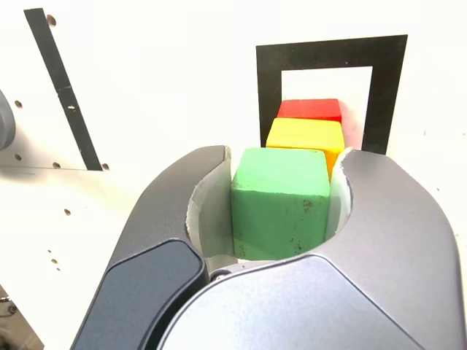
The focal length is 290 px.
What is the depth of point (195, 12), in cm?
20.2
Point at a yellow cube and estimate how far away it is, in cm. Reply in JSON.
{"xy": [309, 134], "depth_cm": 15.9}
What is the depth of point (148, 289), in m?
0.063
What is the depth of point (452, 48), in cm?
17.7
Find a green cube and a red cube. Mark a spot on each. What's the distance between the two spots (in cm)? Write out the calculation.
Green cube: pixel (279, 196), depth ≈ 10.5 cm
Red cube: pixel (325, 109), depth ≈ 18.9 cm
Difference across the image ≈ 6.8 cm
Depth difference = 18.9 − 10.5 = 8.4 cm
Straight-line distance = √(difference across the image² + depth difference²) = √(6.8² + 8.4²) = 10.8 cm
